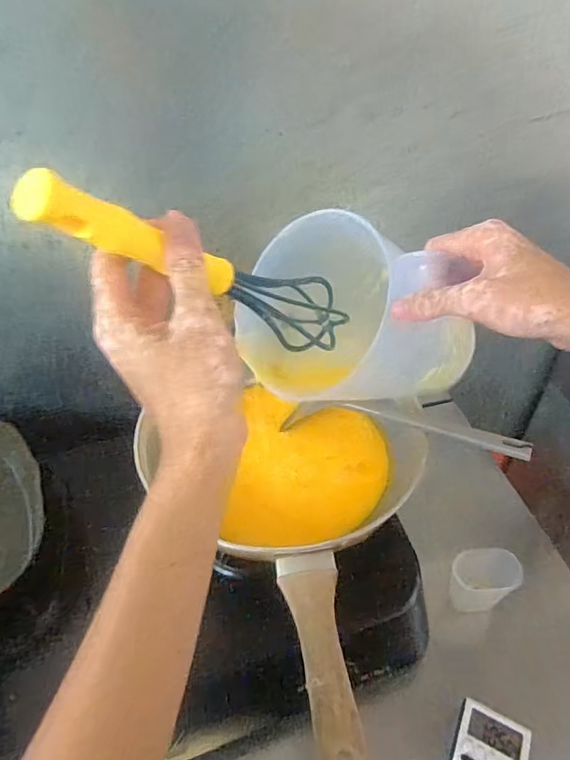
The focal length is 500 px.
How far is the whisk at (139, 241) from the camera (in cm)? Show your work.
Endpoints: (20, 176), (335, 329)
Actual span: about 23.4 cm
Apparent span = sqrt((335 - 20)^2 + (329 - 176)^2) = 350 px
Depth = focal length * actual span / apparent span = 500 * 23.4 / 350 = 33.4 cm
